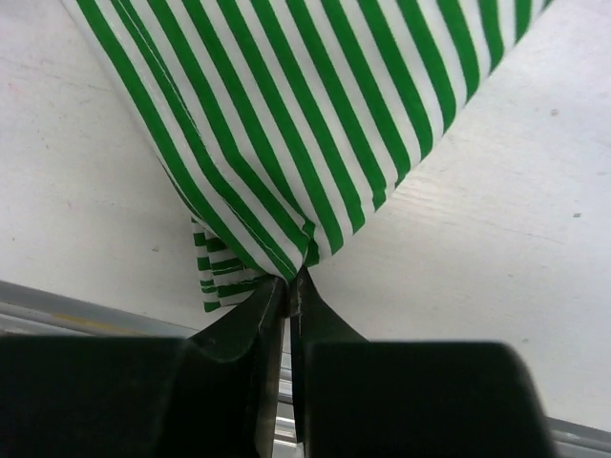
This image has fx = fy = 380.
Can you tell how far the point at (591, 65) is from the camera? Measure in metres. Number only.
0.122
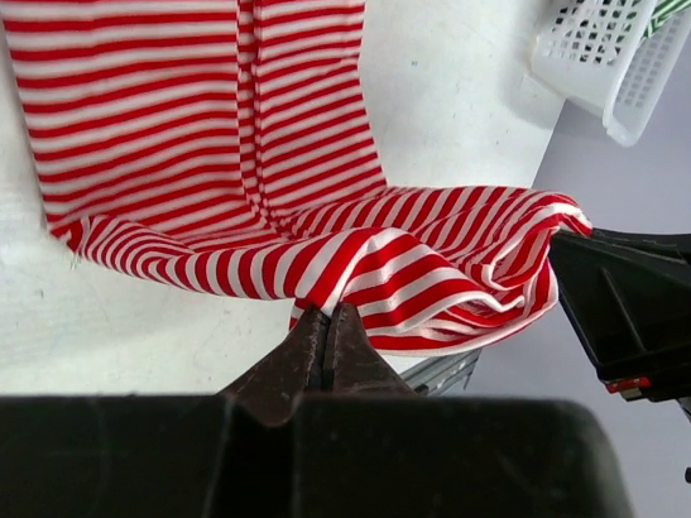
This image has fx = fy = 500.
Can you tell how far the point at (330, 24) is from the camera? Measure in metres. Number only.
0.282
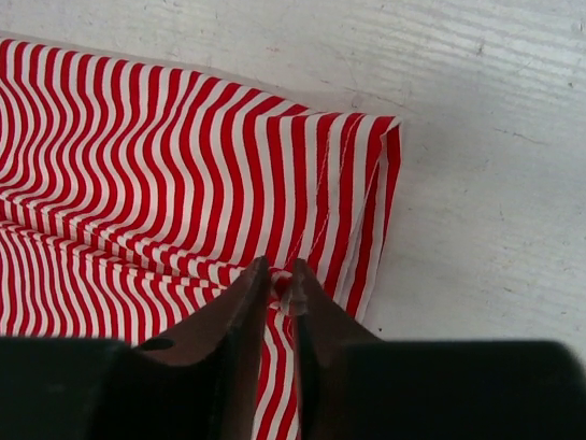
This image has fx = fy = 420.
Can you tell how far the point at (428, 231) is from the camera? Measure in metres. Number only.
0.168
